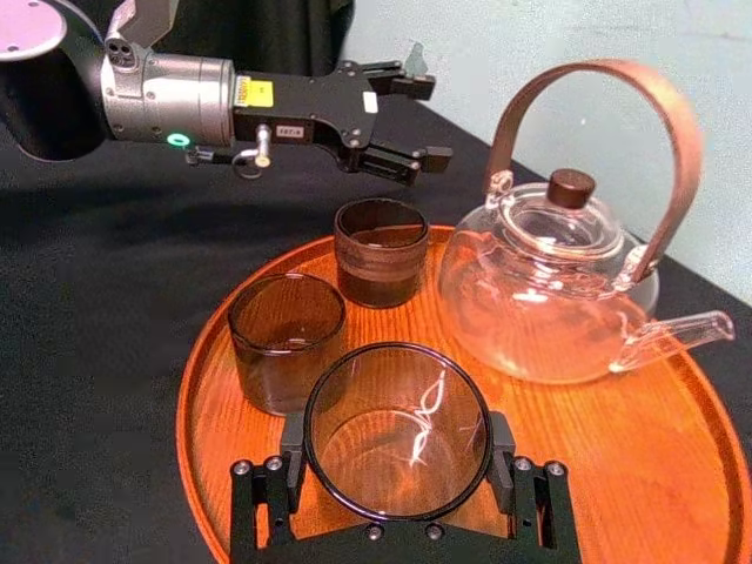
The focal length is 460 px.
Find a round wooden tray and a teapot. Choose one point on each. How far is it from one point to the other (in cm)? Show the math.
Round wooden tray: at (646, 441), depth ≈ 27.6 cm
Teapot: at (549, 288), depth ≈ 27.4 cm
Offset in the image plane ≈ 11.0 cm
Depth offset = 27.6 - 27.4 = 0.2 cm
Distance = √(offset in the image plane² + depth offset²) = √(11.0² + 0.2²) = 11.0 cm
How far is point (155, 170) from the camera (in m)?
0.526
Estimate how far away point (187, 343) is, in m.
0.325
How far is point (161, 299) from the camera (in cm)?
36.0
